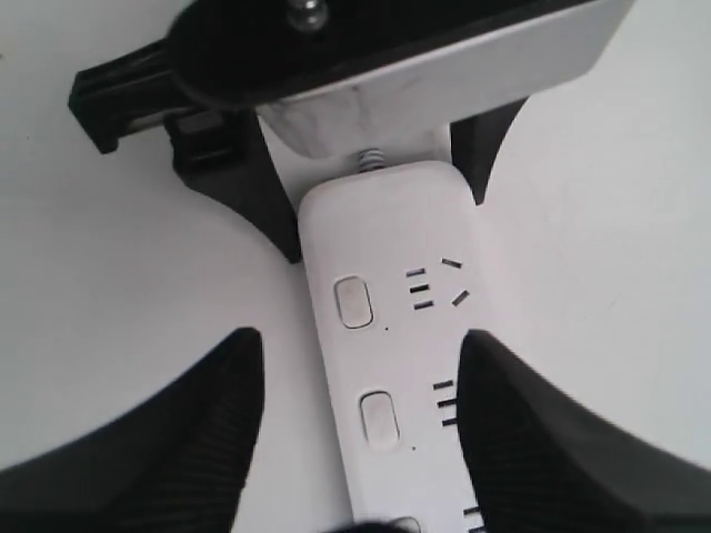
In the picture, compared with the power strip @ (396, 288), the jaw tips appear lower.
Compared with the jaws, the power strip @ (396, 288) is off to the right.
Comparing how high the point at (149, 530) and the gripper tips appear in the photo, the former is lower.
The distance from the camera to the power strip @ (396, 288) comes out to 203 mm.
